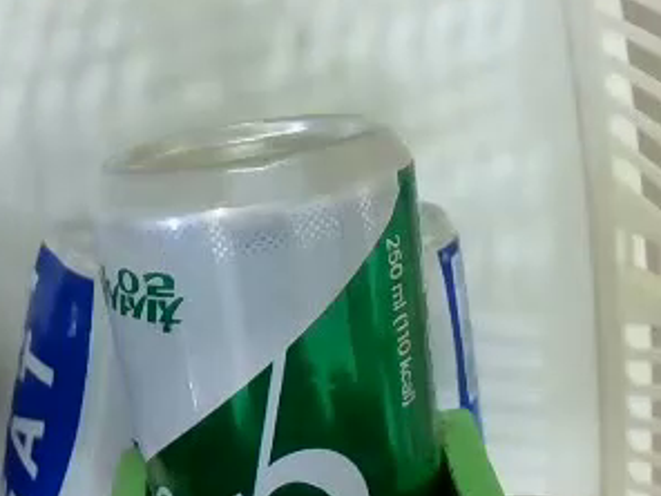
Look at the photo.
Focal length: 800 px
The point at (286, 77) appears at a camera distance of 21cm.
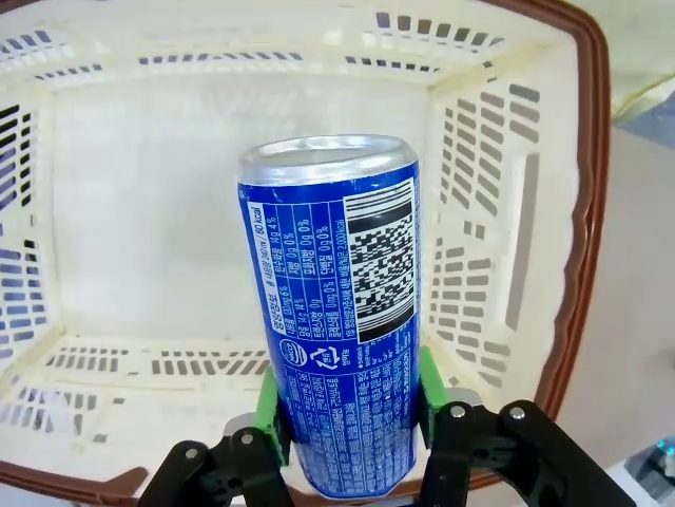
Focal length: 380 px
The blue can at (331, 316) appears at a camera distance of 10cm.
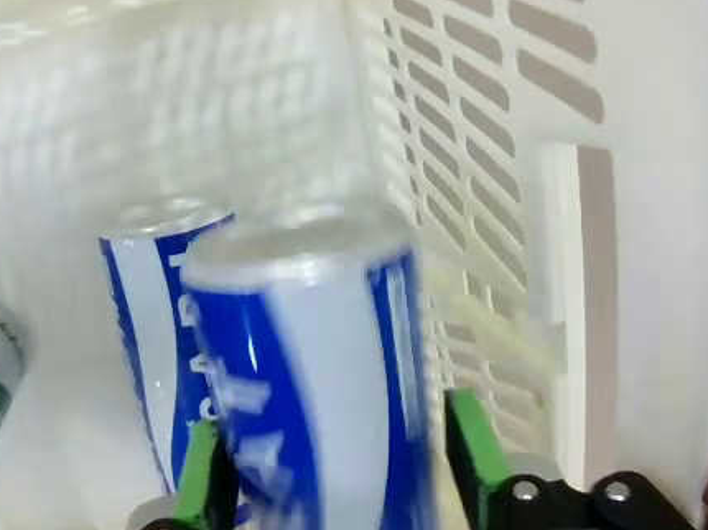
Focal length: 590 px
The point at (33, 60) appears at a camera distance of 21cm.
